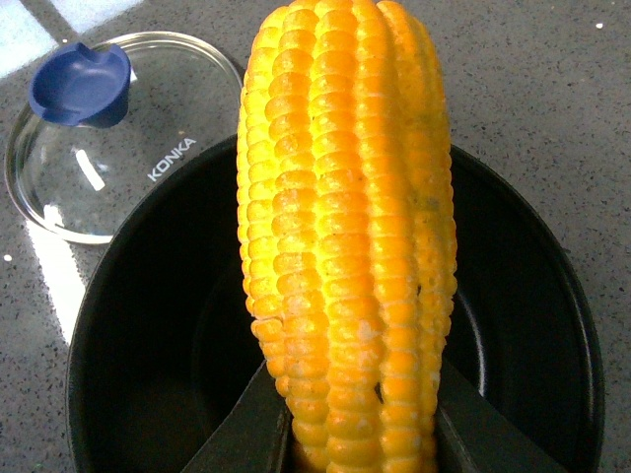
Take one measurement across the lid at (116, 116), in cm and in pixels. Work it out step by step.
True size ≈ 17.3 cm
Opposite edges: (16, 203), (203, 41)
Size in pixels = √((203 - 16)² + (203 - 41)²) = 247 px
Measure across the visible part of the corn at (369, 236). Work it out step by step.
True size ≈ 4.3 cm
Opposite edges: (239, 236), (455, 236)
Size in pixels = 455 - 239 = 216 px
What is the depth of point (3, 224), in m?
0.254
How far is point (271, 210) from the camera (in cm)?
7.5
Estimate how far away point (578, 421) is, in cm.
11.4
